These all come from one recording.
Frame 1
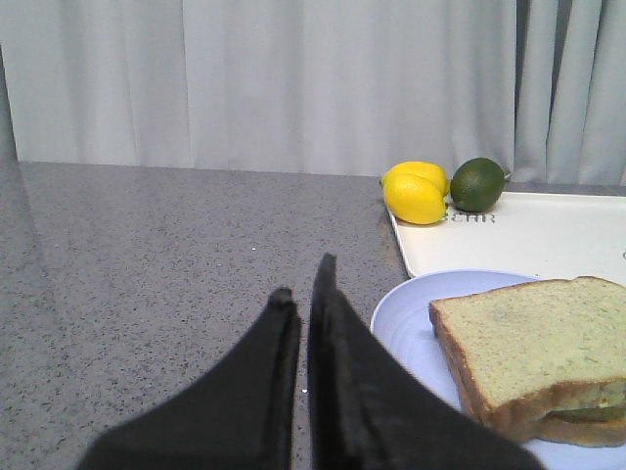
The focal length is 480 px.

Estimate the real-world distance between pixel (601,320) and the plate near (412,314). It's about 0.140 m.
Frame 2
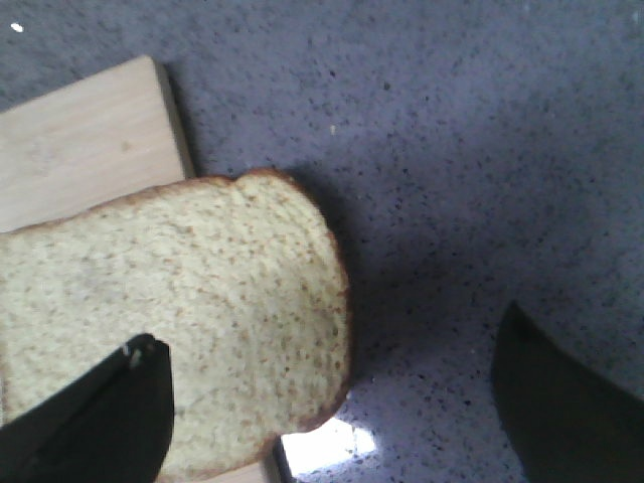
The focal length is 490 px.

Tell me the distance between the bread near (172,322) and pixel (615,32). Estimated: 0.231 m.
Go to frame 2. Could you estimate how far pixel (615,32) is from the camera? 0.226 m, roughly.
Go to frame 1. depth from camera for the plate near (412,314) The plate near (412,314) sits about 0.414 m away.
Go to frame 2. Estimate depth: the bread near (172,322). I'd say 0.195 m.
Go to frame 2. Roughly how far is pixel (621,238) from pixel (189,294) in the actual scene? Estimated: 0.180 m.
